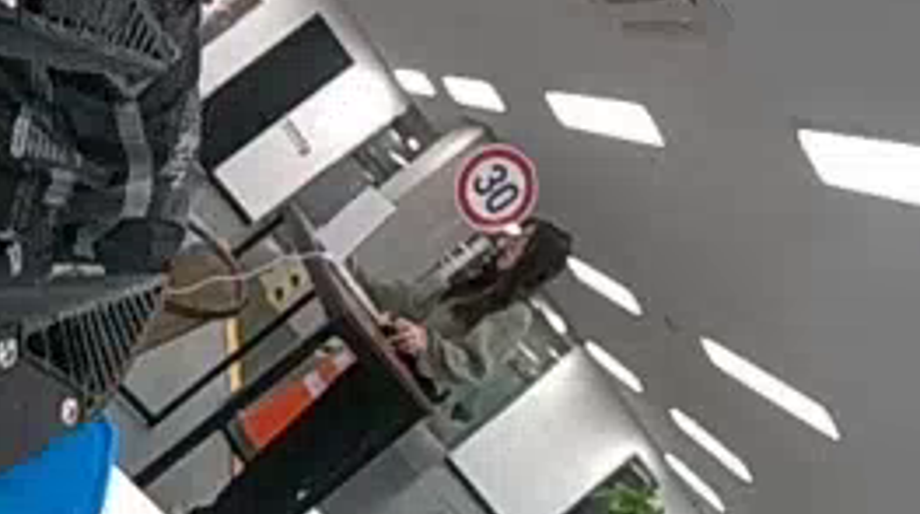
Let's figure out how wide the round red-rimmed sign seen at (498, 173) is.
Maybe 40.8 centimeters.
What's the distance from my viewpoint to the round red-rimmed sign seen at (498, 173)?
It's 404.5 centimeters away.
